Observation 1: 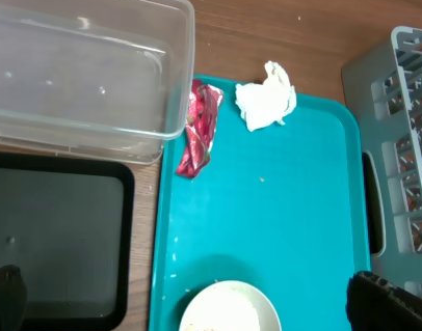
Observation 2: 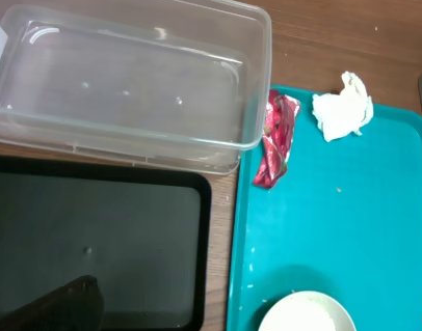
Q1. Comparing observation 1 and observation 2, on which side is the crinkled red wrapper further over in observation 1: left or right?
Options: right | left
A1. left

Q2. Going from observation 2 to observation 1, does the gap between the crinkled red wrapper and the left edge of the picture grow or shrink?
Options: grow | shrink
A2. shrink

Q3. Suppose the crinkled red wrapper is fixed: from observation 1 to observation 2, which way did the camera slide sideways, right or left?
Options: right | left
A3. left

